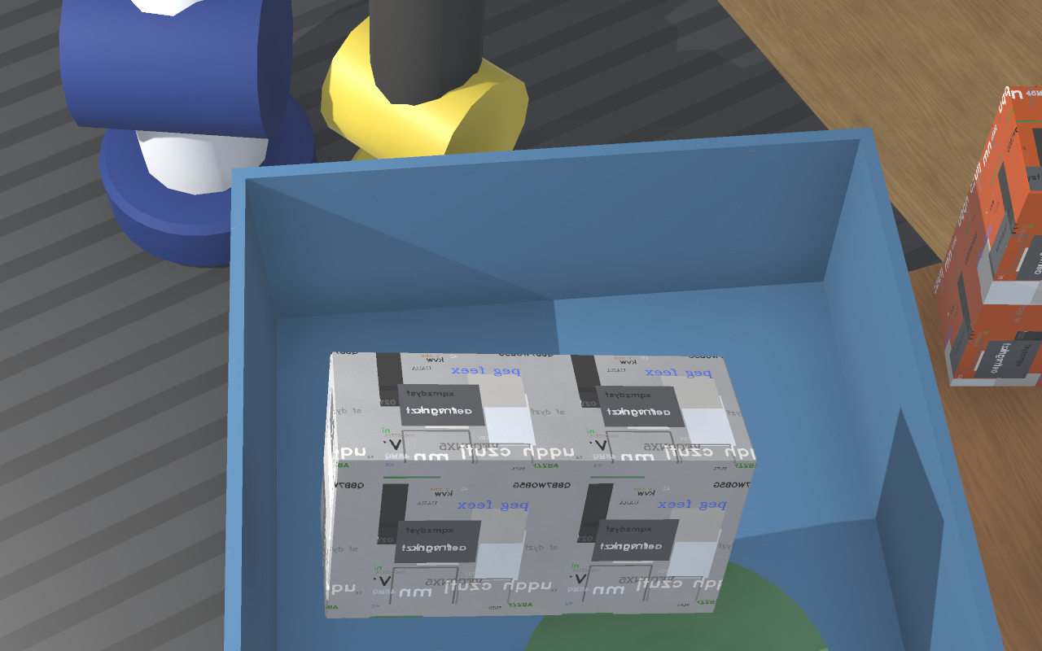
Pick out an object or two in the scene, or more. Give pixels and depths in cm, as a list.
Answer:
- box (529, 484): 66.0 cm

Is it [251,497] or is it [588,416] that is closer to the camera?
[588,416]

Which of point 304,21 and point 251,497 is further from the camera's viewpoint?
point 304,21

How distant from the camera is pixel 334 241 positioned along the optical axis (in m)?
0.823

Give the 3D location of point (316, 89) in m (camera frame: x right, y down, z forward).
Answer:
(-0.117, -0.135, 0.966)

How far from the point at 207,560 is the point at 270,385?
90mm

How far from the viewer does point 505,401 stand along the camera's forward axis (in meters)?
0.676

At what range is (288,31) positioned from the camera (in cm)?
86.0

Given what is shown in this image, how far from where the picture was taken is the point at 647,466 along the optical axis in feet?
2.172

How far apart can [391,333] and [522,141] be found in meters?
0.146

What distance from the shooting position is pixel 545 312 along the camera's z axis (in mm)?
877

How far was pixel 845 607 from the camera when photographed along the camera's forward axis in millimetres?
786

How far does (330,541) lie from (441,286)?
22.2cm

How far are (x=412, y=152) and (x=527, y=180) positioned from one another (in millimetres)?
58

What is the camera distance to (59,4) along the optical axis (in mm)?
1003

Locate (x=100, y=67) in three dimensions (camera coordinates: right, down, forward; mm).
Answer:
(-199, -122, 797)

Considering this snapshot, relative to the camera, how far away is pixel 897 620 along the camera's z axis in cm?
78.2

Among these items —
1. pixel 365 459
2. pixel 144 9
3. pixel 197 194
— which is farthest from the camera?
pixel 197 194
